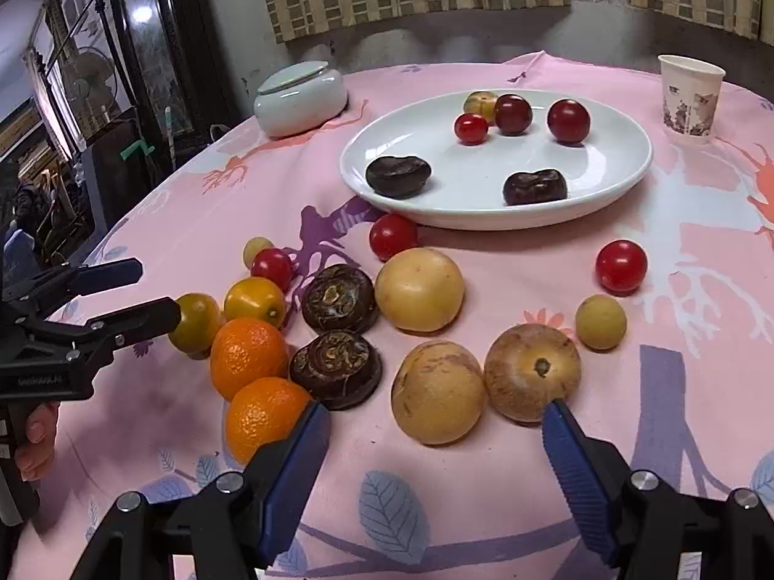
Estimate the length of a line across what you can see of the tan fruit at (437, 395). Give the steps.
Real span ≈ 4.1 cm
Edges: (416, 439), (462, 347)
Span in the image = sqrt((462 - 416)^2 + (439 - 347)^2) = 103 px
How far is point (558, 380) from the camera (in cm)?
14.0
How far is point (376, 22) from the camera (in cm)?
89.9
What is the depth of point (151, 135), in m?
1.25
